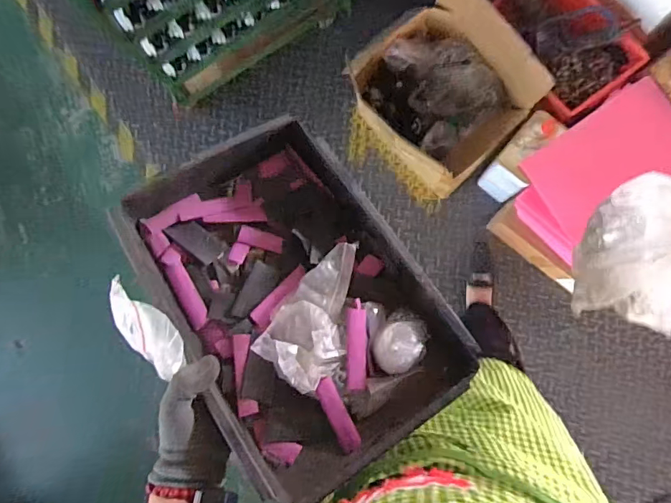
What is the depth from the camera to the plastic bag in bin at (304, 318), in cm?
48.7
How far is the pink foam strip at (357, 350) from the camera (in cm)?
48.2
